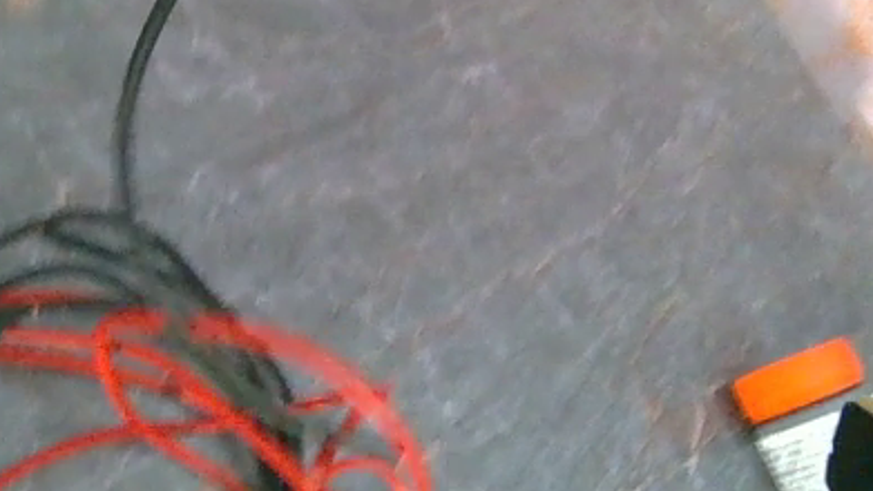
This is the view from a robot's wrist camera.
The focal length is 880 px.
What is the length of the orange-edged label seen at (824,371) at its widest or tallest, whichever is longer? About 53 mm, I think.
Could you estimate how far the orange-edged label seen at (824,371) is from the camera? The depth is 355 mm.
